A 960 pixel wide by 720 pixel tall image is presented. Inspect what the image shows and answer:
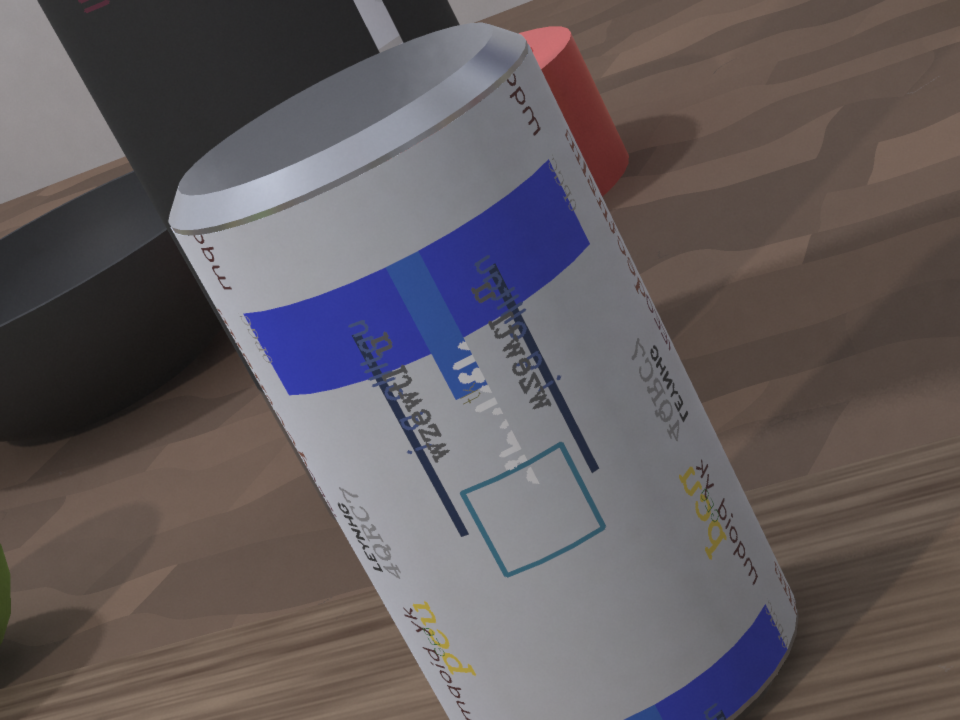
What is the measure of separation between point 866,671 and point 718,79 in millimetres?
411

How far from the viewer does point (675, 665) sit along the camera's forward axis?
1.044 ft

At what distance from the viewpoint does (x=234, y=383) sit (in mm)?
648

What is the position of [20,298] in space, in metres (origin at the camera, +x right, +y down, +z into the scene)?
(-0.184, -0.025, 0.768)

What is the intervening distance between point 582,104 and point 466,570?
35.4 cm

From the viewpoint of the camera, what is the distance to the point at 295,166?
0.950 feet

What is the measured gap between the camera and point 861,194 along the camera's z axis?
0.53 metres

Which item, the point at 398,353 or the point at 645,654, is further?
the point at 645,654

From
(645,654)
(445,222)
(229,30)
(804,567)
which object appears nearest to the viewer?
(445,222)

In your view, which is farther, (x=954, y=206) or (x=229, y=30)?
(x=954, y=206)

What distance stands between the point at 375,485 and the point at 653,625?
0.05m

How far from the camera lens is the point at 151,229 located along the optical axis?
2.523ft

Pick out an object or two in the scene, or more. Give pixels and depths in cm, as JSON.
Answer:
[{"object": "can", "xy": [488, 390], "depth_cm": 29.9}]

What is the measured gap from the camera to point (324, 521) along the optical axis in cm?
50.1

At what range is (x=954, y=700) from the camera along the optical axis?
0.31m

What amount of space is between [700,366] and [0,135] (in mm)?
826

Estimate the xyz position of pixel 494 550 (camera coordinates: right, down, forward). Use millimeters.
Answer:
(2, 31, 308)

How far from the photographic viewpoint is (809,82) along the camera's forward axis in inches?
25.58
